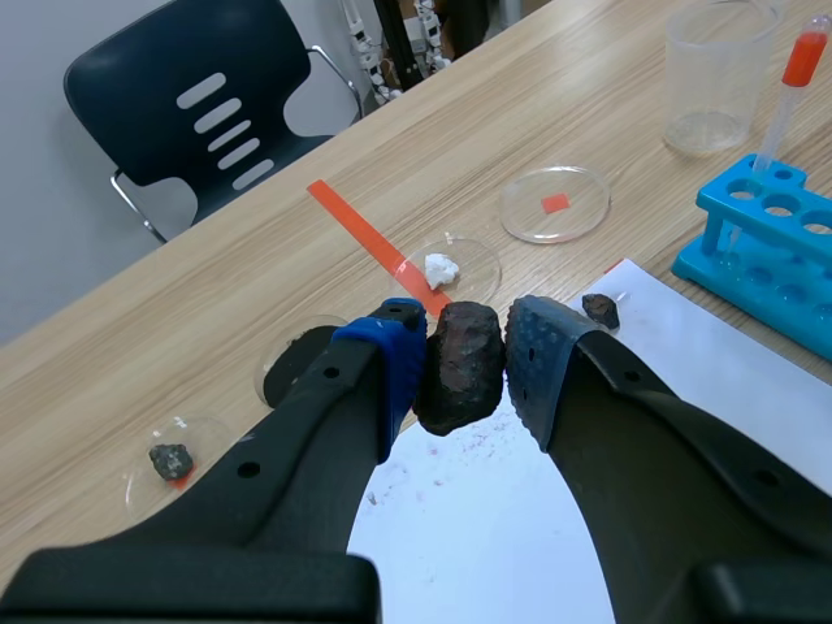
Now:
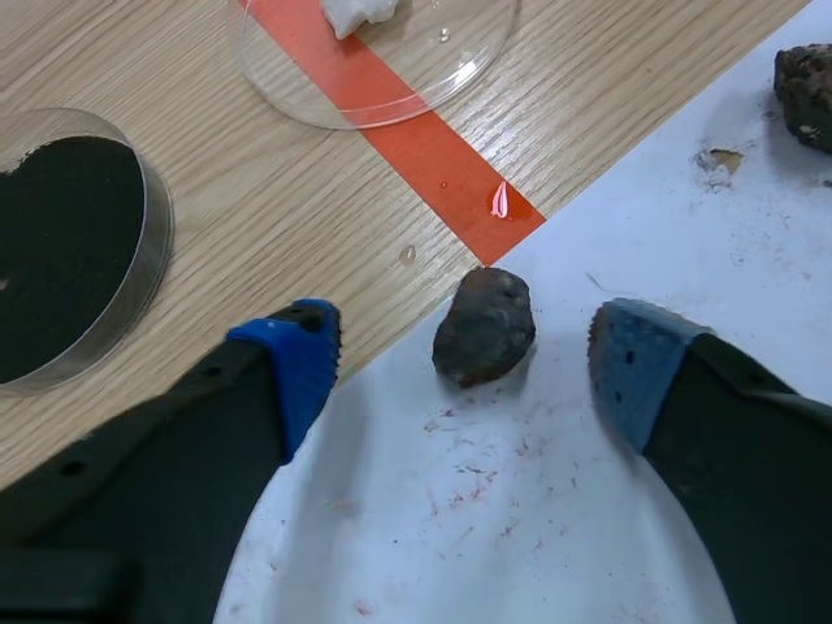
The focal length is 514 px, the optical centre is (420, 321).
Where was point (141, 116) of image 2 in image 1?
[350, 317]
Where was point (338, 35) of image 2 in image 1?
[431, 288]
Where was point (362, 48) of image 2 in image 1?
[440, 293]
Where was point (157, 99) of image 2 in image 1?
[357, 311]
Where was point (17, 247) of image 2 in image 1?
[301, 366]
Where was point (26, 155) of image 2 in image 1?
[303, 332]
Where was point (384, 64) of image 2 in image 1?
[449, 298]
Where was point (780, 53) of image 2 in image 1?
[583, 296]
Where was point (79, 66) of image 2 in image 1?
[324, 299]
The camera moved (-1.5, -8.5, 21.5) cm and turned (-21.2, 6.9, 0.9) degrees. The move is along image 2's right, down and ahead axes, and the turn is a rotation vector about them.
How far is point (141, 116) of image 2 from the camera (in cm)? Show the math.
Same point in image 1: (350, 317)
Lens distortion: small
Without the rotation = (350, 317) rotated by (21.2, -6.9, -0.9) degrees = (275, 116)
Shift in x = 275 − 141 = 134 px
Pixels from centre = 275 − 420 = -145 px
Depth = (focal length × move right − pixels from centre × move ahead) ÷ shift = (514 × (-1.5) − (-145) × 21.5) ÷ 134 = (-771 − (-3117.5)) ÷ 134 = 2346.5 ÷ 134 = 17.5 cm
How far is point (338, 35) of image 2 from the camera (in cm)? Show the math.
Same point in image 1: (431, 288)
Lens distortion: small
Without the rotation = (431, 288) rotated by (21.2, -6.9, -0.9) degrees = (364, 82)
Shift in y = 82 − 35 = 47 px
Pixels from centre = 82 − 321 = -239 px
Depth = (focal length × move down − pixels from centre × move ahead) ÷ shift = (514 × (-8.5) − (-239) × 21.5) ÷ 47 = (-4369 − (-5138.5)) ÷ 47 = 769.5 ÷ 47 = 16.4 cm
